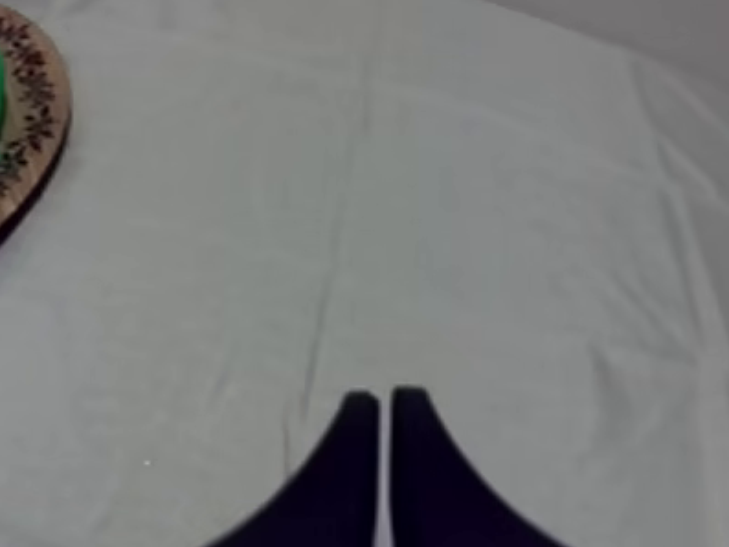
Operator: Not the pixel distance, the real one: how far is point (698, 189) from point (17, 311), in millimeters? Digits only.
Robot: 447
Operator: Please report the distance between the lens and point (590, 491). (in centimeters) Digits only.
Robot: 29.5
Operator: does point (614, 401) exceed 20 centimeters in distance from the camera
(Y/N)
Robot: Y.
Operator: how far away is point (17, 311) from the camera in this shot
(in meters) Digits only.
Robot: 0.300
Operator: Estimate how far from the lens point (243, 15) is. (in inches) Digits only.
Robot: 19.9
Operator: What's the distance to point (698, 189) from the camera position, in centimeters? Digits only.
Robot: 47.8
